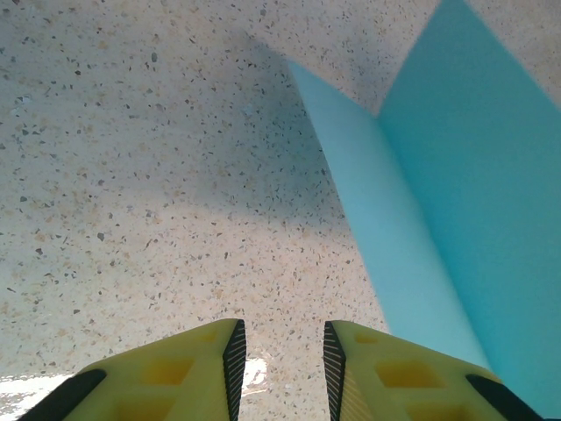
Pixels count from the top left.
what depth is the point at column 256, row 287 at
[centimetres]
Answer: 23.0 cm
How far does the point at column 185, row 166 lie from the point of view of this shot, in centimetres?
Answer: 20.5 cm
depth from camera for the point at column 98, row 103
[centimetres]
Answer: 18.0 cm
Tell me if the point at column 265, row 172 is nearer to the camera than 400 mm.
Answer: Yes
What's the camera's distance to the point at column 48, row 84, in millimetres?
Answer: 169 mm
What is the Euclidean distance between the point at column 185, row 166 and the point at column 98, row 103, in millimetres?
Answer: 56 mm
